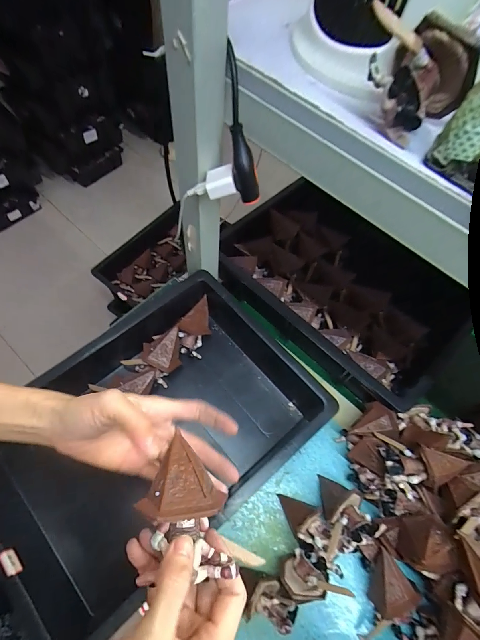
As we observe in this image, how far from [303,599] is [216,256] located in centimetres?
48.9

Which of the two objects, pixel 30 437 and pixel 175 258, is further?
pixel 175 258

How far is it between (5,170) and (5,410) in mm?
1568

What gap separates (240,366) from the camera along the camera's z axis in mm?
540

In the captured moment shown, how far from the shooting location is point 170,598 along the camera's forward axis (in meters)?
0.156

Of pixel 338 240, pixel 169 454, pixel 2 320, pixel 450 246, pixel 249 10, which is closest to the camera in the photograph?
pixel 169 454

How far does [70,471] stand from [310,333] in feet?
1.481

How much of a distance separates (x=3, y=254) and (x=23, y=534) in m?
1.479

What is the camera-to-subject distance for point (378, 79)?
0.828ft

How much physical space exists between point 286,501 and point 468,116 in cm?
47.1

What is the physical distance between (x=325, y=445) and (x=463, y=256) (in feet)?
1.269

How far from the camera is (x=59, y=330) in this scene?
5.222 ft

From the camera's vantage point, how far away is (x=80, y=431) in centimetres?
22.9

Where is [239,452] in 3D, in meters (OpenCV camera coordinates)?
(-0.002, 0.216, 0.474)

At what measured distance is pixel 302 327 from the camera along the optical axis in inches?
20.81

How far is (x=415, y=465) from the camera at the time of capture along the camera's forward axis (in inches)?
15.79

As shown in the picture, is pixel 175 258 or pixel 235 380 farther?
pixel 175 258

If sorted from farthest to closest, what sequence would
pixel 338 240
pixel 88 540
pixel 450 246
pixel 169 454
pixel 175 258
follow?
pixel 175 258 > pixel 338 240 > pixel 450 246 > pixel 88 540 > pixel 169 454

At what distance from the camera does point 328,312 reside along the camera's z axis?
0.601 metres

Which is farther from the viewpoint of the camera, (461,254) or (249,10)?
(461,254)

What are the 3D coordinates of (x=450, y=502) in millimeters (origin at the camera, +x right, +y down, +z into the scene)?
(278, 245, 394)

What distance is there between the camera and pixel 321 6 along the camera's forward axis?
35.6cm

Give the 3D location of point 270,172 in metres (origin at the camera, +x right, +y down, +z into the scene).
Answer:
(0.053, -0.260, 0.594)
